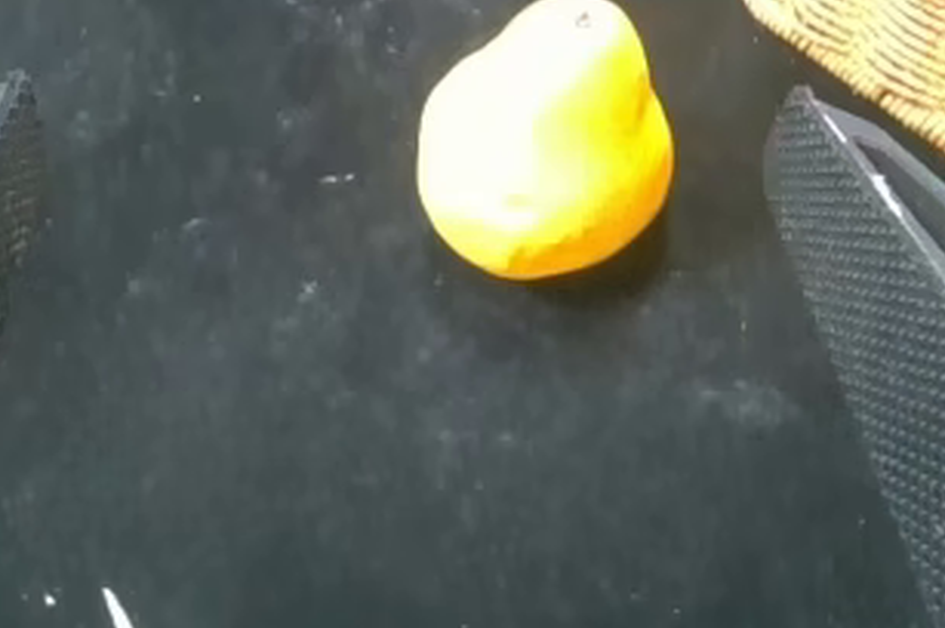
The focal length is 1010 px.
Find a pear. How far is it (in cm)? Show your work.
Location: (546, 155)
Edges: (417, 181), (660, 101)
Apparent span = √((660 - 417)² + (181 - 101)²) = 256 px
Real span ≈ 7.0 cm
Depth = focal length · real span / apparent span = 1010 · 7.0 / 256 = 27.6 cm
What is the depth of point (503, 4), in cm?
36.1
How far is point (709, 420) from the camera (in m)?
0.27
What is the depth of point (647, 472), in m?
0.27
